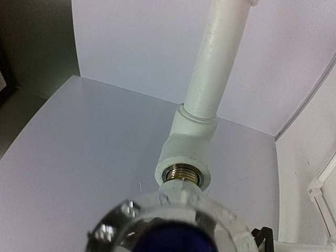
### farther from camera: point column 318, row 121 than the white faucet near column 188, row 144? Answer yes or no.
Yes

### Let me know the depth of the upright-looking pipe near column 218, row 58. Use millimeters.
117mm

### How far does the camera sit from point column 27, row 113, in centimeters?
104.1cm

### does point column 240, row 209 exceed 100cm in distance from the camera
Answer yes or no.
No

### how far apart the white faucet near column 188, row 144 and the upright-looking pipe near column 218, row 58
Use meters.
0.065m

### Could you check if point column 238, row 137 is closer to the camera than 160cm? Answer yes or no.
Yes

